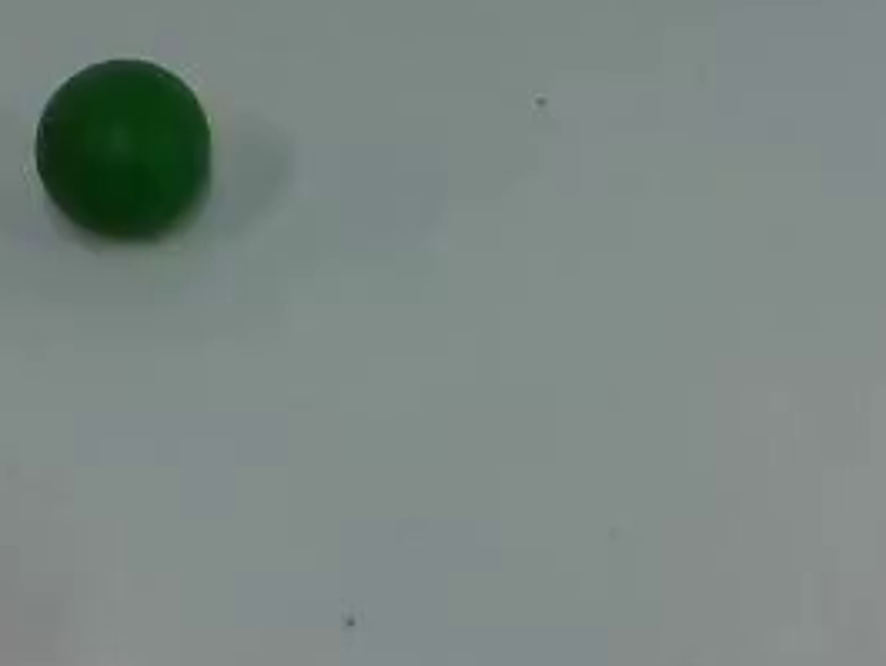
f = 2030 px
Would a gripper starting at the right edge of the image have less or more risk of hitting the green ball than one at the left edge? less
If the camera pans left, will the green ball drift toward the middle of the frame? yes
